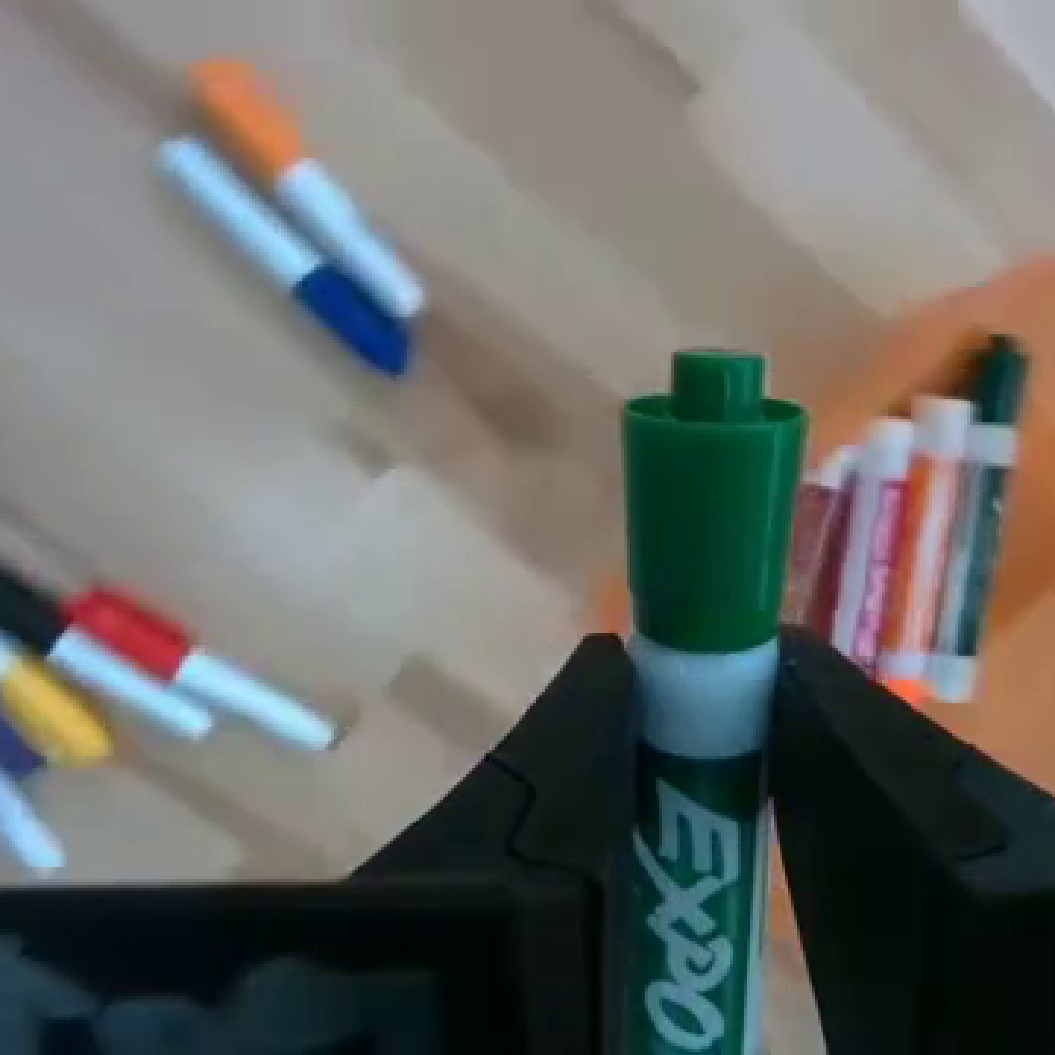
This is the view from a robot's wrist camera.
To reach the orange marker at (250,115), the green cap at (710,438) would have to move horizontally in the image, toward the left.
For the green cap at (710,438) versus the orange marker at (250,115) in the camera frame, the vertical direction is down.
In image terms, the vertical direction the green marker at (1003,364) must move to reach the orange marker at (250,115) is up.
